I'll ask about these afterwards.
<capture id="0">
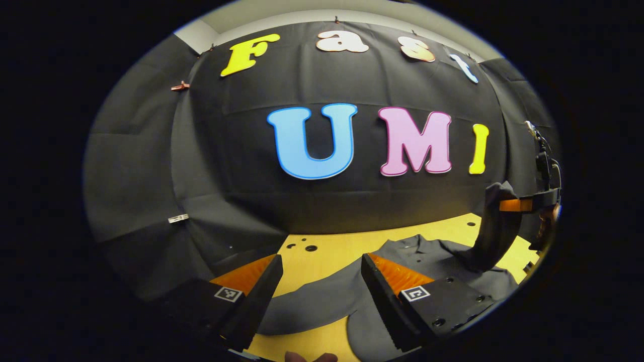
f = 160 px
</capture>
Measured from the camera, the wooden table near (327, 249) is 0.614 meters away.
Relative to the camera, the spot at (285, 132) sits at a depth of 0.569 meters.
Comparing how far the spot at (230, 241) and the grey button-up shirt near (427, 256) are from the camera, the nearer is the grey button-up shirt near (427, 256).
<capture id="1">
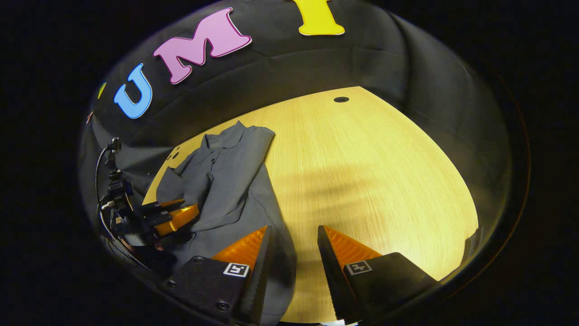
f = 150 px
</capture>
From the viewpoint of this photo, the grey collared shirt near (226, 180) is 0.298 meters away.
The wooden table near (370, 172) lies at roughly 0.221 meters from the camera.
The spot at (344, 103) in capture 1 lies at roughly 0.412 meters from the camera.
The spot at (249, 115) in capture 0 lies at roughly 0.549 meters from the camera.
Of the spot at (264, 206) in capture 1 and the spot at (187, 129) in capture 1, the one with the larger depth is the spot at (187, 129) in capture 1.
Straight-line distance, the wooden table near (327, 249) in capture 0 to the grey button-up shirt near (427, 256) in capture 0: 0.402 meters.
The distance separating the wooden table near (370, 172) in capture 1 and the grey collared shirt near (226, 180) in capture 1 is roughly 0.289 meters.
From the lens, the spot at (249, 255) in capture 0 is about 0.672 meters away.
